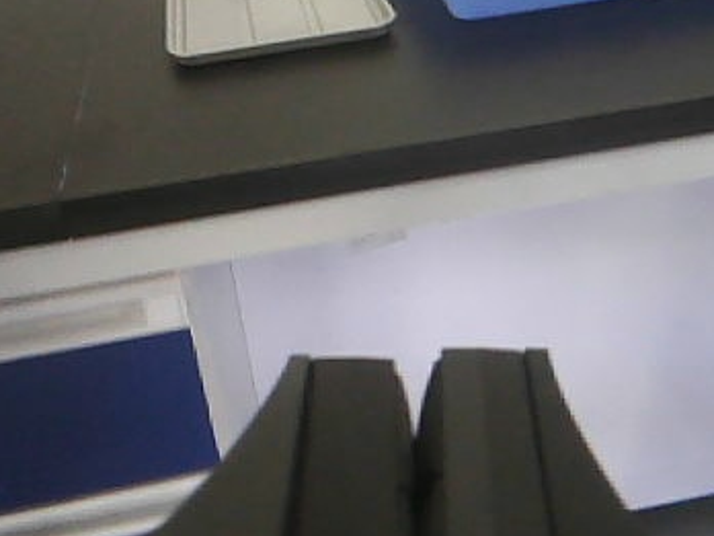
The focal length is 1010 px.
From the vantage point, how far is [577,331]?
1.051 meters

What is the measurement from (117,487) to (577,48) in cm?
37.3

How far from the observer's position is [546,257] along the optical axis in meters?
0.997

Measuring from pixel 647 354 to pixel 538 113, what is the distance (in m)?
0.622

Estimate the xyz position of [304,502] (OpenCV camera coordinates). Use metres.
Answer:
(-0.005, 0.022, 0.098)

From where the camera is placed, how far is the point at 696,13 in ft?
2.014

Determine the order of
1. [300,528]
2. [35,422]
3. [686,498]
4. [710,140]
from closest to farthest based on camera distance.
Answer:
[300,528] < [710,140] < [35,422] < [686,498]

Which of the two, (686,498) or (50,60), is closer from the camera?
(50,60)

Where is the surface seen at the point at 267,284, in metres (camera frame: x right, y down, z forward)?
(-0.083, 0.015, 0.970)

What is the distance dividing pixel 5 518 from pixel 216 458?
125 millimetres

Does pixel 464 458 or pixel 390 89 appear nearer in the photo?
pixel 464 458

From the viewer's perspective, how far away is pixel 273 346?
100.9 cm

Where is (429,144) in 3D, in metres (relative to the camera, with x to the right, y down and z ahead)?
(0.037, -0.062, 0.510)

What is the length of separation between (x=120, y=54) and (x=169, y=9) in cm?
5.4

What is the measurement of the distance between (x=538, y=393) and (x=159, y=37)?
594mm

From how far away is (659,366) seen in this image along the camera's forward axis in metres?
1.094

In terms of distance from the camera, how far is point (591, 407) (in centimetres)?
111.1

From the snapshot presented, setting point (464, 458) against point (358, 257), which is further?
point (358, 257)

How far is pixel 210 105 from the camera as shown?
0.568 metres

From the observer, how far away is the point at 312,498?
98 mm

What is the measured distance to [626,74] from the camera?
55.6 centimetres

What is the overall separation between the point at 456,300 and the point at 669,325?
24.1 centimetres

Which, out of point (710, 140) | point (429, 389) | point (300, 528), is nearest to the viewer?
point (300, 528)
